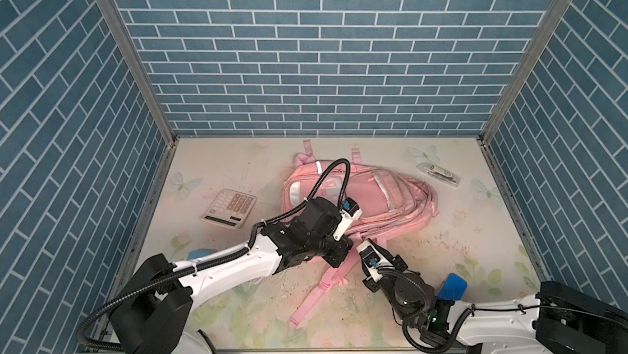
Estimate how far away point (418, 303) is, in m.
0.62
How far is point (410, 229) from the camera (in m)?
0.85
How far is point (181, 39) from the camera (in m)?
0.97
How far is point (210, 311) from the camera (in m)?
0.84
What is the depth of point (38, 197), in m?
0.67
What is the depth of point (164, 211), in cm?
103.1
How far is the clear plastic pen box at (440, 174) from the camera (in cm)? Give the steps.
Endpoints: (421, 164), (459, 183)
Actual size ≈ 13.6 cm
Size in the image = √((459 − 421)² + (183 − 164)²) = 42 px
Focal length ≈ 330 px
Depth = focal length × actual size / size in the image = 330 × 13.6 / 42 = 106.9 cm
